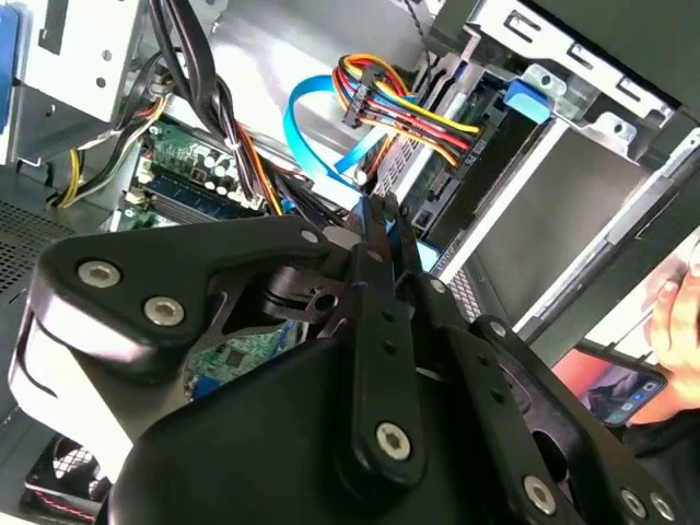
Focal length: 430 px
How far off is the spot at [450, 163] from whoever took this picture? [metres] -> 0.170 metres
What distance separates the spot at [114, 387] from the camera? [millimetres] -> 66 millimetres
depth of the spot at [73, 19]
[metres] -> 0.143 metres
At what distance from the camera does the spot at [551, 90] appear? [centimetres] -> 15.7 centimetres
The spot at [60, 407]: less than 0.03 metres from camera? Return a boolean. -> false
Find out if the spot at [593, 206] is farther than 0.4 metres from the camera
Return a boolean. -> false
